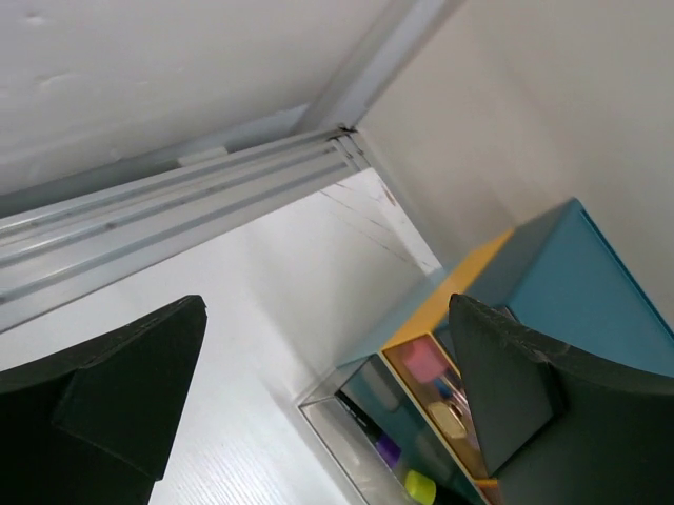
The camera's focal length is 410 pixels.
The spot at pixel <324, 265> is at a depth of fifty-two centimetres.
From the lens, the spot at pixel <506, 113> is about fifty-four centimetres away.
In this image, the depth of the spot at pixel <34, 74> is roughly thirty-one centimetres.
